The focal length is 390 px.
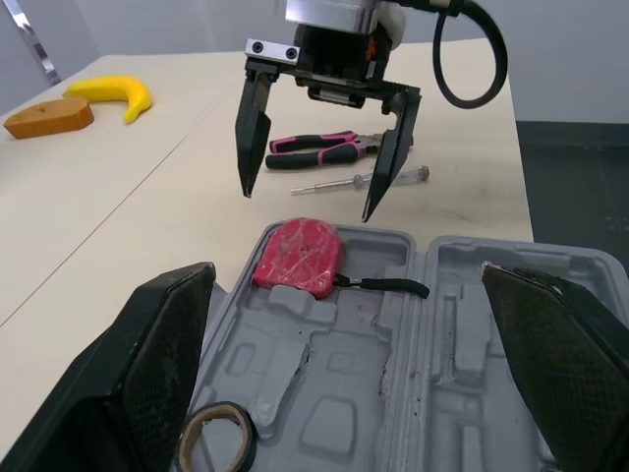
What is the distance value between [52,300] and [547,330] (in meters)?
0.35

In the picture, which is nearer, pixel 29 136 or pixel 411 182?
pixel 411 182

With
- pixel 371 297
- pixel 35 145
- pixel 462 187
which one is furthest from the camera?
pixel 35 145

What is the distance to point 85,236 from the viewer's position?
0.37 metres

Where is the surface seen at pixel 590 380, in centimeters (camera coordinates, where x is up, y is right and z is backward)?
(-2.4, 4.5, -6.3)

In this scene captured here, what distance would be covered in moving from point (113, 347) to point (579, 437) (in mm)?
79

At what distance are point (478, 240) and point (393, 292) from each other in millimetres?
73

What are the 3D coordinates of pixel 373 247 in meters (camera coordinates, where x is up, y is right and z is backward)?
(-0.008, 0.043, -0.295)

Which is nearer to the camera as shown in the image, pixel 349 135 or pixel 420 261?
pixel 420 261

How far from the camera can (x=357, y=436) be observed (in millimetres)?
201

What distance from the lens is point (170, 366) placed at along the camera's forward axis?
70 millimetres

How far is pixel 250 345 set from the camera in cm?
24.5

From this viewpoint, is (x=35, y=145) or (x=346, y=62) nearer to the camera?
(x=346, y=62)

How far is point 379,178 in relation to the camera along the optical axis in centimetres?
23.4

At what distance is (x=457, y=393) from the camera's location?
0.21 metres

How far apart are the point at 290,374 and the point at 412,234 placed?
6.02 inches

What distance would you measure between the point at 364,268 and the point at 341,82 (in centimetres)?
13.1

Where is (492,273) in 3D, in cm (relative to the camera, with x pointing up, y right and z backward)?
(-0.9, 4.5, -9.8)

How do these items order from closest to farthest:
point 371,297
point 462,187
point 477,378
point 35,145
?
point 477,378, point 371,297, point 462,187, point 35,145

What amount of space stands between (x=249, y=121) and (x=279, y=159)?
17.3 centimetres

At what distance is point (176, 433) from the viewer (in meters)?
0.07

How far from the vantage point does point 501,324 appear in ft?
0.31

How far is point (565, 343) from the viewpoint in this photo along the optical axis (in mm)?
69
